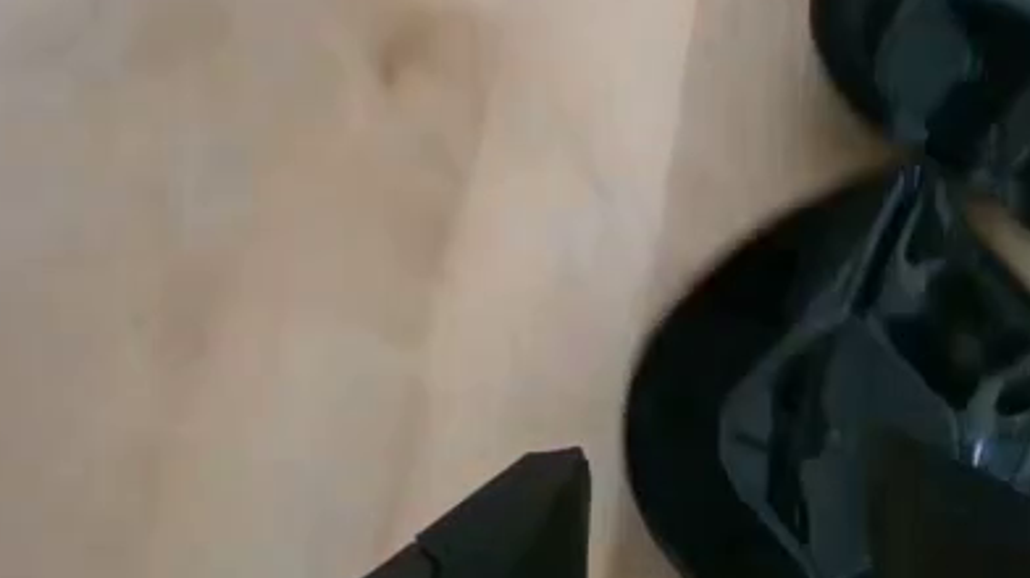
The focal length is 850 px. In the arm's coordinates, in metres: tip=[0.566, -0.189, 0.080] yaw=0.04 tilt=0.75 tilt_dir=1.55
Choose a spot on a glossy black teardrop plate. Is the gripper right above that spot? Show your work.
Glossy black teardrop plate: at (1007, 9)
Spot straight below the gripper: (679, 522)
Error right in the image: about 0.077 m
Error up in the image: about 0.114 m
Image right, in the arm's axes = (cos(yaw), sin(yaw)) = (cos(0.04), sin(0.04)) = (0.999, 0.040)
Image up, in the arm's axes = (-sin(yaw), cos(yaw)) = (-0.040, 0.999)
Move = error right * image right + error up * image up = 0.077 * (0.999, 0.040) + 0.114 * (-0.040, 0.999) = (0.072, 0.117) m
Target = tip + move = (0.566, -0.189) + (0.072, 0.117) = (0.638, -0.072) m
Distance to move = sqrt(0.072^2 + 0.117^2) = 0.137 m
Lined up (within 0.02 m)? 0.137 >= 0.02, so no
